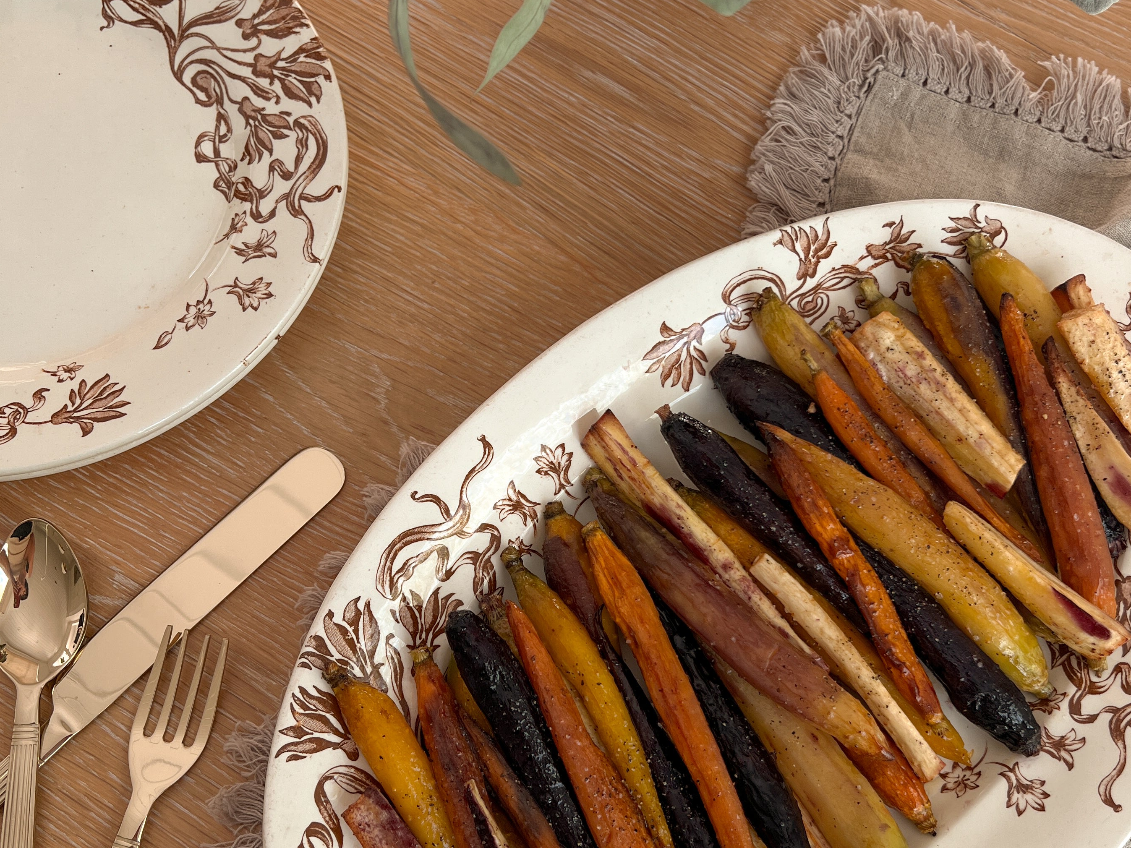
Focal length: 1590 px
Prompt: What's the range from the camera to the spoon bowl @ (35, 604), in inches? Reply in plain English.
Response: The depth of the spoon bowl @ (35, 604) is 21.7 in.

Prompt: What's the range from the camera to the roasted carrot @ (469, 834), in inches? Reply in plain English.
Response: The depth of the roasted carrot @ (469, 834) is 20.1 in.

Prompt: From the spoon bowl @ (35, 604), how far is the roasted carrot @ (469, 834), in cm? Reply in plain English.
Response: In the real scene, the spoon bowl @ (35, 604) and the roasted carrot @ (469, 834) are separated by 17.4 cm, point to point.

